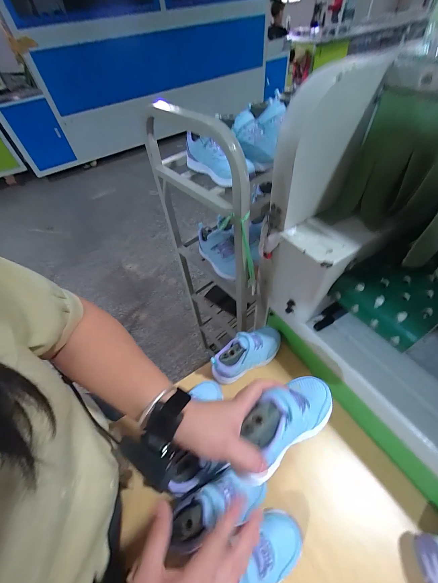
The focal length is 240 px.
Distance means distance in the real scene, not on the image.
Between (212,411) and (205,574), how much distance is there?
142 millimetres

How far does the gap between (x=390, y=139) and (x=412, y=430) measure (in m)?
0.444

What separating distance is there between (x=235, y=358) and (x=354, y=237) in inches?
12.70

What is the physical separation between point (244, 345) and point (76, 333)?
1.046 feet

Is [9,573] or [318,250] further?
[318,250]

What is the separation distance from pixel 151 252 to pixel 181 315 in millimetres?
774

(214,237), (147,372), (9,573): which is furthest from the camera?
(214,237)

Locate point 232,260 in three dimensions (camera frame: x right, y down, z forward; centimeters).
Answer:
(3.5, -8.0, 61.4)

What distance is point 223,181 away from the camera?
0.464m

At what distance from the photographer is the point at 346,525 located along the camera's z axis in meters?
0.395

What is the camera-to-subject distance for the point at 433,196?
329 mm

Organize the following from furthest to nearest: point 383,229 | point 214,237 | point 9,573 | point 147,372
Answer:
point 214,237 → point 383,229 → point 147,372 → point 9,573

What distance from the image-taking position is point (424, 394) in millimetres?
372

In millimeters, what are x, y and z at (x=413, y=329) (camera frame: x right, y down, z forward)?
(281, 55, 341)

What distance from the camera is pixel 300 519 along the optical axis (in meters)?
0.401

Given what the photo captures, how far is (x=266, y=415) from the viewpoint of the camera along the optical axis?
293 millimetres

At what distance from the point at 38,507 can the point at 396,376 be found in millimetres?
484

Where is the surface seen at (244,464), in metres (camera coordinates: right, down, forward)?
(0.029, 0.195, 0.266)

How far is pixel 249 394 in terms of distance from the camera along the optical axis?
31.8cm

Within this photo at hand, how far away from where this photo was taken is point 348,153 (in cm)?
36.9

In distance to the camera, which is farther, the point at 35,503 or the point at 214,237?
the point at 214,237

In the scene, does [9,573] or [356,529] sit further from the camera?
[356,529]

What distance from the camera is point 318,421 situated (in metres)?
0.341
